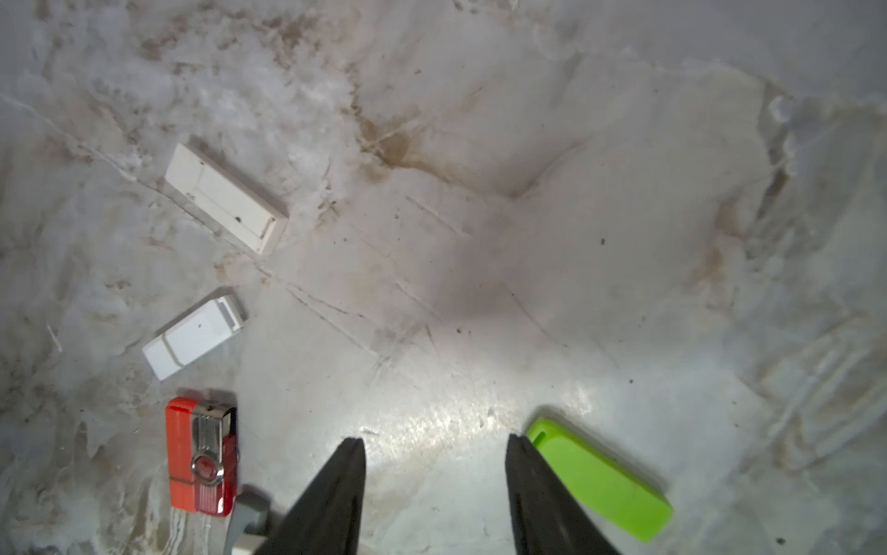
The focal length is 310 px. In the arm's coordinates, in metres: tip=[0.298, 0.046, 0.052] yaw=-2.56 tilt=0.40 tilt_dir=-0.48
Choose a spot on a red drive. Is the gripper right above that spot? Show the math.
Red drive: at (201, 440)
Spot straight below the gripper: (458, 389)
Offset right in the image: about -0.125 m
Offset up in the image: about -0.032 m
Image right, in the arm's axes = (cos(yaw), sin(yaw)) = (cos(-2.56), sin(-2.56)) = (-0.836, -0.549)
Image up, in the arm's axes = (-sin(yaw), cos(yaw)) = (0.549, -0.836)
Move = offset right * image right + offset up * image up = -0.125 * (-0.836, -0.549) + (-0.032) * (0.549, -0.836) = (0.087, 0.095) m
New position = tip + move = (0.298, 0.046) + (0.087, 0.095) = (0.385, 0.141) m
Distance to move = sqrt(0.087^2 + 0.095^2) = 0.129 m
Lined up (within 0.02 m)? 0.129 >= 0.02, so no
